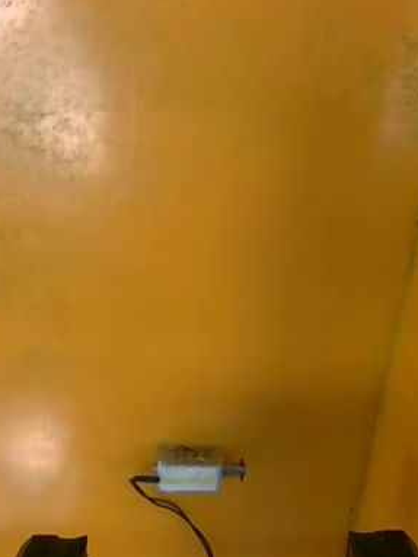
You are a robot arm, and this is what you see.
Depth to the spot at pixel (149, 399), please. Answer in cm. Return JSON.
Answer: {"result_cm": 18.5}
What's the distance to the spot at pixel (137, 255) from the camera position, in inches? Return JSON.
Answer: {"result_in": 6.8}
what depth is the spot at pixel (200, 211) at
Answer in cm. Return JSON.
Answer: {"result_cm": 17.0}
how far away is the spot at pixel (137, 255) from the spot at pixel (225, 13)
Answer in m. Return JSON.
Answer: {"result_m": 0.072}
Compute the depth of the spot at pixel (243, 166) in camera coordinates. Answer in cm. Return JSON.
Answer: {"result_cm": 16.8}
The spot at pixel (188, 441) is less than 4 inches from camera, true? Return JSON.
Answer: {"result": false}
